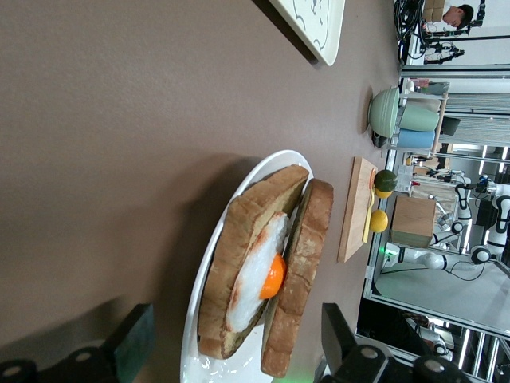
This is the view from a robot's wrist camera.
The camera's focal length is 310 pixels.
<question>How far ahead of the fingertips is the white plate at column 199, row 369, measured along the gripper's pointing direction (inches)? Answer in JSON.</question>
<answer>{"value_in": 1.1}</answer>
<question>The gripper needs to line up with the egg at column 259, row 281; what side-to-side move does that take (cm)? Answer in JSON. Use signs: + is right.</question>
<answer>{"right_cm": 1.1}</answer>
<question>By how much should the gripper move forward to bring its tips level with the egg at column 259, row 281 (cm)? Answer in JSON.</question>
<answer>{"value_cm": 3.2}</answer>
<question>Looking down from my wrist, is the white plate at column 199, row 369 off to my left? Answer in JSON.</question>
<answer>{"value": true}</answer>
